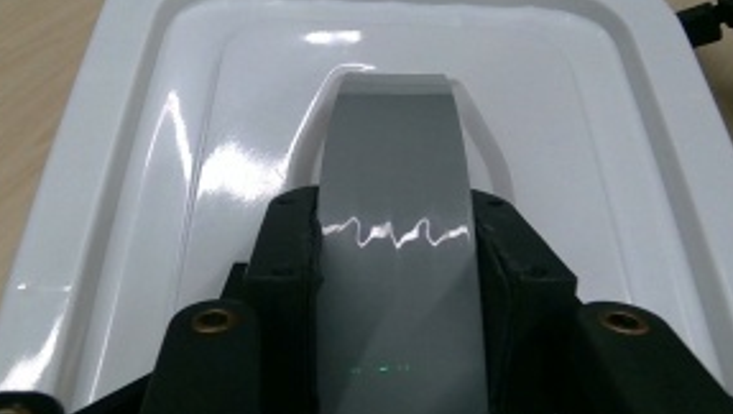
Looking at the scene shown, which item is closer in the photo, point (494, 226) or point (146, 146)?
point (494, 226)

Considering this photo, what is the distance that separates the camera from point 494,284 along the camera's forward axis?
0.266 feet

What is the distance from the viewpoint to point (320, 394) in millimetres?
80

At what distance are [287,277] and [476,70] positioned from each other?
115mm

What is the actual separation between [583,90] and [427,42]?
1.90 inches

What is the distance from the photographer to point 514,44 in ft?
0.566

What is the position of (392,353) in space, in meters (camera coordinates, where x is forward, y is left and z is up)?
(0.081, -0.004, -0.021)

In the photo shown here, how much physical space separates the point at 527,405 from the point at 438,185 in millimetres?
36

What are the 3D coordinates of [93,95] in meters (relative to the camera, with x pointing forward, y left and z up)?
(0.133, 0.067, 0.027)

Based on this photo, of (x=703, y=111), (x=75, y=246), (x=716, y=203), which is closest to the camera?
(x=75, y=246)

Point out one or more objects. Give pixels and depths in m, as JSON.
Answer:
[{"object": "grey handle", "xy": [392, 180], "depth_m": 0.094}, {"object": "white lid", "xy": [182, 157], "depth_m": 0.137}]

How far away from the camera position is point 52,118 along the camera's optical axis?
0.295 m

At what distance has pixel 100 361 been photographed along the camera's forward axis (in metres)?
0.098

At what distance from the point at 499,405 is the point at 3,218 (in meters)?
0.274

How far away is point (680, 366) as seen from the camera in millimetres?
62

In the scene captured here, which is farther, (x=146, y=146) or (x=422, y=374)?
(x=146, y=146)

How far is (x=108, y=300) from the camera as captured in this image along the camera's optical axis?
106 millimetres

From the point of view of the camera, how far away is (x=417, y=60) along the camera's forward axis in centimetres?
16.8
